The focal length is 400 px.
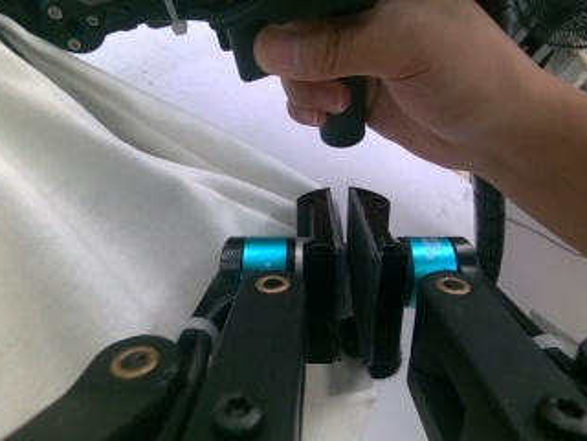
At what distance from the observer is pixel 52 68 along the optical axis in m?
0.184

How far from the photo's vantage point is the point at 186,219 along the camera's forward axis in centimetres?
16.4

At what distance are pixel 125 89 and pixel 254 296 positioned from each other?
16.2cm

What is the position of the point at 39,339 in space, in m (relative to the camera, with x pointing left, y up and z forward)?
(0.076, -0.036, 0.121)

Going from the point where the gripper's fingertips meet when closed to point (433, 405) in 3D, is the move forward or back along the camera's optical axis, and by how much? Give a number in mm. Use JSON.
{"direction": "back", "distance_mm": 38}

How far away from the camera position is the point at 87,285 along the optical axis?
4.90 inches

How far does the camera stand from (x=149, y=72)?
247 millimetres

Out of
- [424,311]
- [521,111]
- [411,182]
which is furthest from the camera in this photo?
[411,182]

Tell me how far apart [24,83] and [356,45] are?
0.430 feet

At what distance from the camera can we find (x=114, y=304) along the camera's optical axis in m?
0.126

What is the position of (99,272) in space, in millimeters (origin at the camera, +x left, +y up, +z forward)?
(63, -17, 131)

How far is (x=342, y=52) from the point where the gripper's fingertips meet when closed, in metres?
0.066

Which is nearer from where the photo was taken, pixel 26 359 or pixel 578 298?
pixel 26 359

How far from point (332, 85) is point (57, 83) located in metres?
0.126

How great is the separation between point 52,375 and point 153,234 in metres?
0.059

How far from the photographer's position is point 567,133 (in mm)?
164

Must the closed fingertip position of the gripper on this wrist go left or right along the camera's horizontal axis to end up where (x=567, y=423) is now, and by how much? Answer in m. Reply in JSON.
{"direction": "right", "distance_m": 0.018}

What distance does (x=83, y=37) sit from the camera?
0.532 feet

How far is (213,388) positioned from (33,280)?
0.095m

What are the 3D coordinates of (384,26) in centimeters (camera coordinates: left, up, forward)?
(-3.1, 6.5, 13.2)

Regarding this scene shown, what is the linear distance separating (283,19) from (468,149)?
0.340 feet

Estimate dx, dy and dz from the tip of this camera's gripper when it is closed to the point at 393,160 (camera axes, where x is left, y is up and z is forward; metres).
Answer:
(-0.064, 0.048, 0.194)

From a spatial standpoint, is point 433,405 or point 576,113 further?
point 576,113

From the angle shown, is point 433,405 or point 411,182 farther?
point 411,182

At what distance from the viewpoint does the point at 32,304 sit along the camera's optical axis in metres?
0.119

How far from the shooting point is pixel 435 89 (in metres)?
0.150

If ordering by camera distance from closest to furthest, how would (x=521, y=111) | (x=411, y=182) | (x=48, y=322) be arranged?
(x=48, y=322) → (x=521, y=111) → (x=411, y=182)
